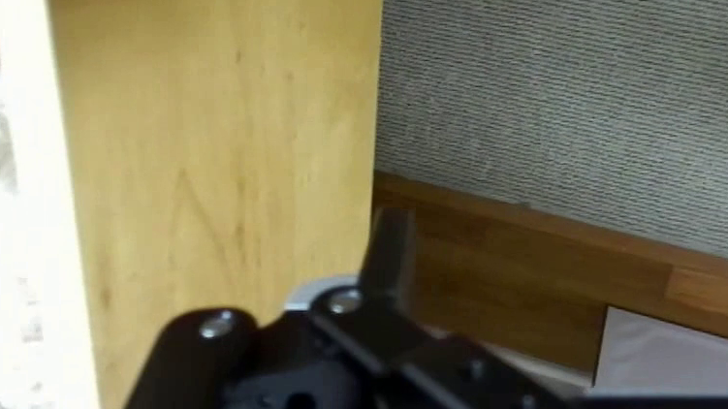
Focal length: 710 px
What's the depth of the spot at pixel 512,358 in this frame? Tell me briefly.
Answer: The estimated depth of the spot at pixel 512,358 from the camera is 105.3 centimetres.
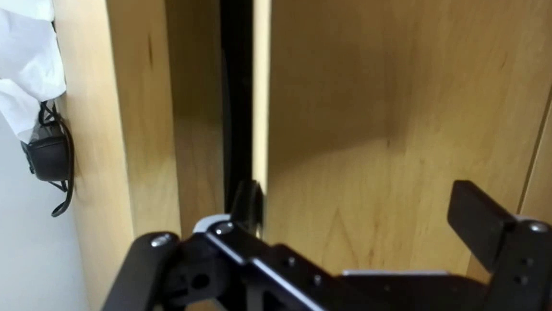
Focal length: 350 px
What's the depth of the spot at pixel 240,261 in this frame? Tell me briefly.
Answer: The estimated depth of the spot at pixel 240,261 from the camera is 9.6 centimetres.
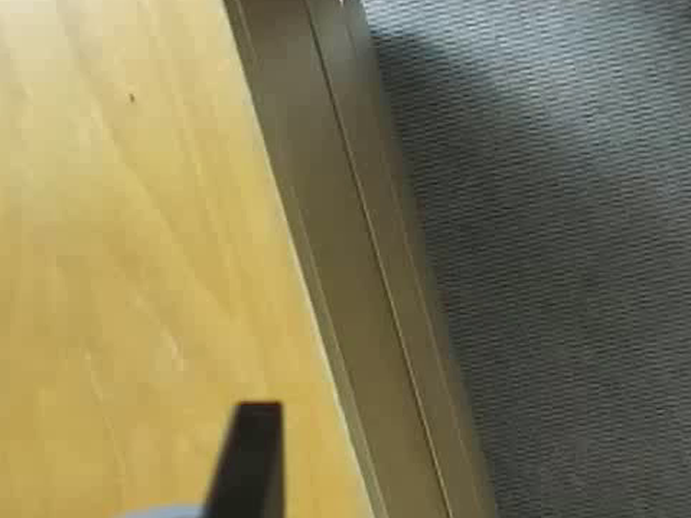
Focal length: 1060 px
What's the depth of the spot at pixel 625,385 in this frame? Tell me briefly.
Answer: The estimated depth of the spot at pixel 625,385 from the camera is 124.7 centimetres.
